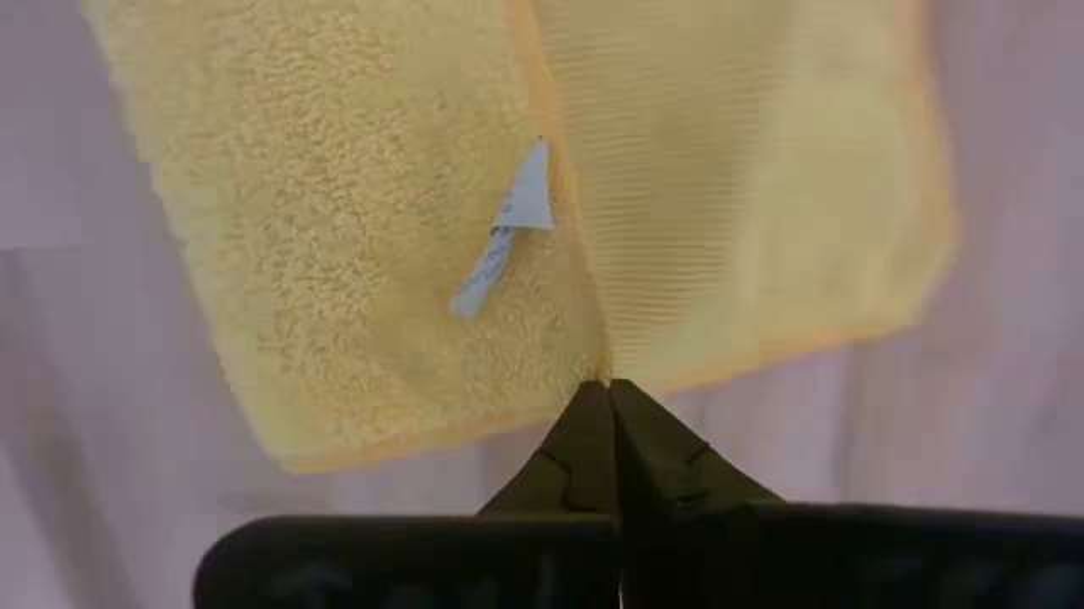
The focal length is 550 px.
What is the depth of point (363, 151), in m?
0.128
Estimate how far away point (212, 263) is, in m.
0.135
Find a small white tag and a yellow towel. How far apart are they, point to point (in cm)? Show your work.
Small white tag: pixel (525, 208), depth ≈ 13.4 cm
Yellow towel: pixel (341, 117), depth ≈ 12.6 cm
Gap across the image ≈ 4.6 cm
Depth gap = 13.4 − 12.6 = 0.8 cm
Straight-line distance = √(gap across the image² + depth gap²) = √(4.6² + 0.8²) = 4.7 cm
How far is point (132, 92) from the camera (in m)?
0.121
